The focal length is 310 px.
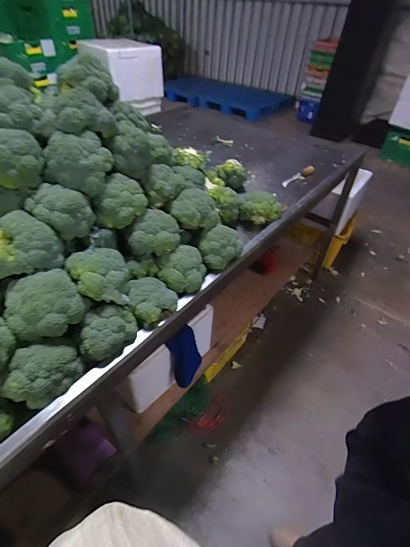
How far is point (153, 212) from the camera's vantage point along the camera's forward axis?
720mm

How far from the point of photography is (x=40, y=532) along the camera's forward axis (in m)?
0.853

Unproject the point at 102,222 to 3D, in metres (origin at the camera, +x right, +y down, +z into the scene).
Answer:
(-0.222, -0.110, 0.673)

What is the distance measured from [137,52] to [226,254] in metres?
2.207

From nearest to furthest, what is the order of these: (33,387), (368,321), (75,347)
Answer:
(33,387)
(75,347)
(368,321)

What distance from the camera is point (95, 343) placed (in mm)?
565

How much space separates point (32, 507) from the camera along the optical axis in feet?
2.879

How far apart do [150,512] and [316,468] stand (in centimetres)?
105.9

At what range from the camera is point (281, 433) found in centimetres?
128.7

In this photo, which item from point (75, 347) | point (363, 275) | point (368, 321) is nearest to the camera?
point (75, 347)

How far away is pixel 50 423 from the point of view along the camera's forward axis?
0.528m

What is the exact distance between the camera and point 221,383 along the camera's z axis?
143.0 cm

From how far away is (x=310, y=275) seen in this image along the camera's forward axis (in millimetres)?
2079

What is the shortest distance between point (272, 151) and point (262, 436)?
1337mm

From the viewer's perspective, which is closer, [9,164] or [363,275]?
[9,164]

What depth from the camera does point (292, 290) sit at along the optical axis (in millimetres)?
1968

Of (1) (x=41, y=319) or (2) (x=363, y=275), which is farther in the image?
(2) (x=363, y=275)

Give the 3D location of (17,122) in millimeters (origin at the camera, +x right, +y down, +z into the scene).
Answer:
(-366, -294, 607)

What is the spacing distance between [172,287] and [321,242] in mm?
1653

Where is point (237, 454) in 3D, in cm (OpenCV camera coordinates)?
(13.0, 71.5, 122.9)

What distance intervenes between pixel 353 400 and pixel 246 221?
923mm

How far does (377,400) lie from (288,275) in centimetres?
66.5

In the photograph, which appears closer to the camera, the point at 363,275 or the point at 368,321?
the point at 368,321
